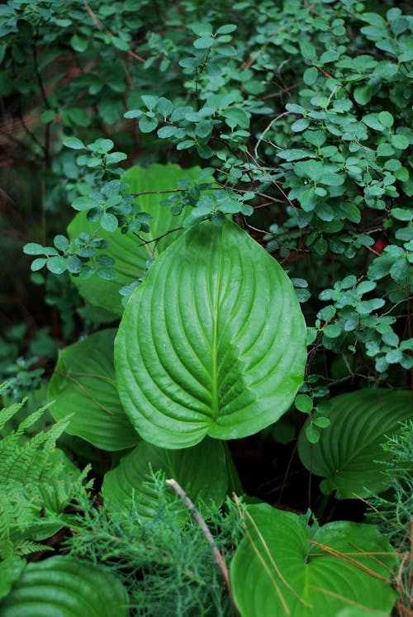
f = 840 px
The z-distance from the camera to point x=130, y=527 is 769 mm.
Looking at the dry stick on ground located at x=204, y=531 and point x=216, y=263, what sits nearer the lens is the dry stick on ground located at x=204, y=531.
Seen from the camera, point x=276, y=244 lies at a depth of 987 mm.
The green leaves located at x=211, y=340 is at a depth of 883 mm.
